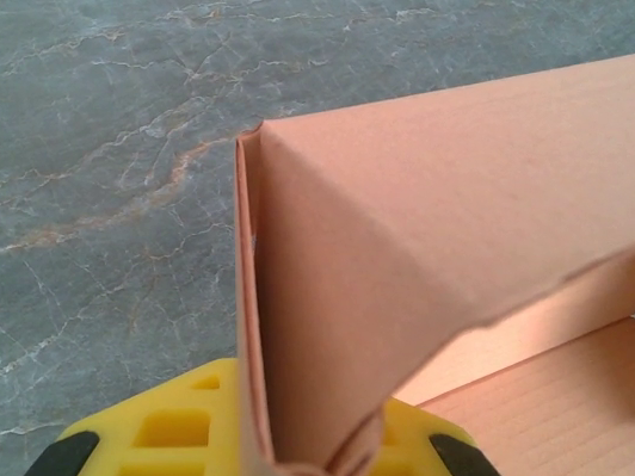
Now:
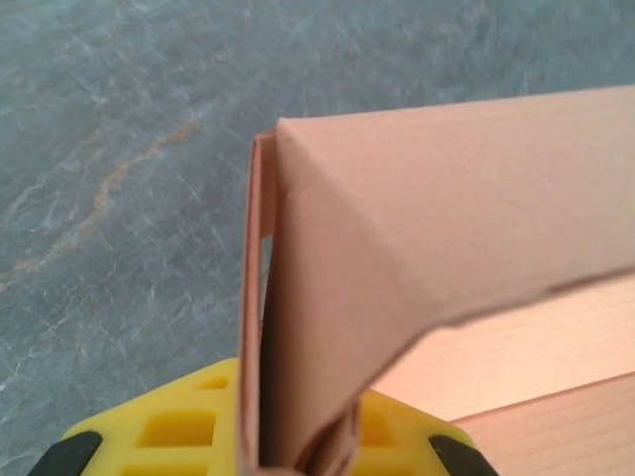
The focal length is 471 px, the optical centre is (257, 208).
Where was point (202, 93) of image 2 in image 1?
[294, 92]
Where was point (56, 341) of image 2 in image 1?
[109, 308]
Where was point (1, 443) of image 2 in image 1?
[32, 405]
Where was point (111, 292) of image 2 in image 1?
[174, 269]
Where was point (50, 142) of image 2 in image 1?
[137, 103]
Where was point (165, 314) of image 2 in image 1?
[226, 304]
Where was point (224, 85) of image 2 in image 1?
[317, 89]
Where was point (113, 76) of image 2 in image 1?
[210, 55]
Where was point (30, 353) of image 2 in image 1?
[79, 314]
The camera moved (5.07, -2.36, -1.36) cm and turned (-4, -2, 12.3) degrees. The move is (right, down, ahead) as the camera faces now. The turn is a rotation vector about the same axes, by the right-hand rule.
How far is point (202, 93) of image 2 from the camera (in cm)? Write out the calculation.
In image 1: (294, 92)
Lens distortion: small
Without the rotation = (294, 92) rotated by (4, 2, -12.3) degrees = (282, 49)
Parallax in x = 282 - 202 = 80 px
Pixels from centre = 282 - 257 = 25 px
Depth = (focal length * move right - pixels from centre * move ahead) / parallax = (471 * 5.07 - 25 * (-1.36)) / 80 = (2387.97 - (-34)) / 80 = 2421.97 / 80 = 30.3 cm
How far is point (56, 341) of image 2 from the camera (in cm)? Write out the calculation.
In image 1: (109, 308)
Lens distortion: small
Without the rotation = (109, 308) rotated by (4, 2, -12.3) degrees = (149, 300)
Parallax in x = 149 - 56 = 93 px
Pixels from centre = 149 - 257 = -108 px
Depth = (focal length * move right - pixels from centre * move ahead) / parallax = (471 * 5.07 - (-108) * (-1.36)) / 93 = (2387.97 - 146.88) / 93 = 2241.09 / 93 = 24.1 cm
